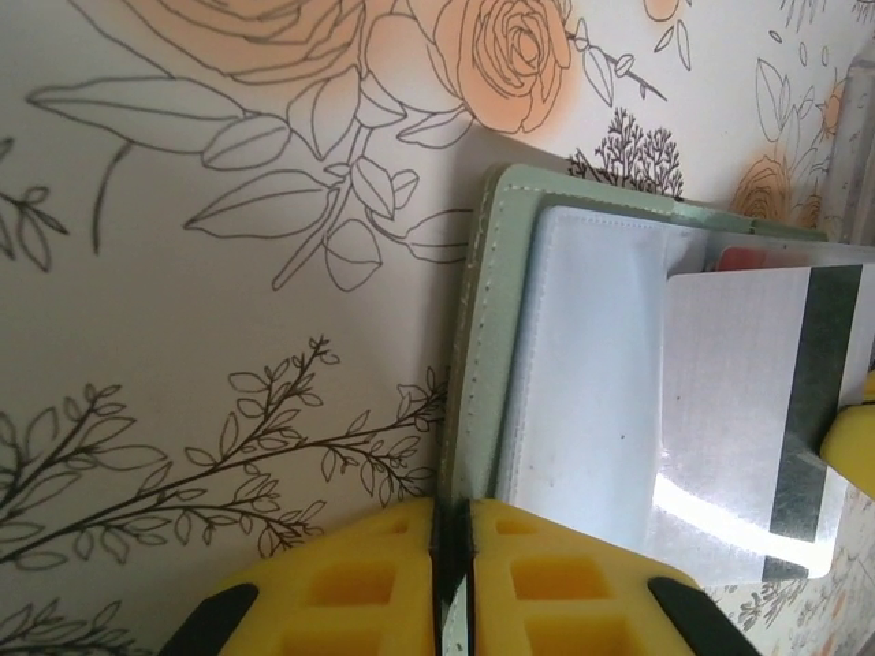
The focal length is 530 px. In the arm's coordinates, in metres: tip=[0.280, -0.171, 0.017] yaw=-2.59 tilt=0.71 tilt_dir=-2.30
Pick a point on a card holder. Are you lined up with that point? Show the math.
Card holder: pixel (481, 342)
Where the gripper would land if it went straight down: (439, 514)
Error right in the picture ≈ 0.005 m
Error up in the picture ≈ 0.033 m
Picture right, in the arm's axes = (cos(yaw), sin(yaw)) = (cos(-2.59), sin(-2.59)) = (-0.852, -0.524)
Picture up, in the arm's axes = (-sin(yaw), cos(yaw)) = (0.524, -0.852)
Move = error right × picture right + error up × picture up = 0.005 × (-0.852, -0.524) + 0.033 × (0.524, -0.852) = (0.013, -0.031) m
Goal = tip + move = (0.280, -0.171) + (0.013, -0.031) = (0.293, -0.202) m
Distance to move = √(0.013² + (-0.031)²) = 0.034 m
Lined up (within 0.02 m)? 0.034 ≥ 0.02, so no
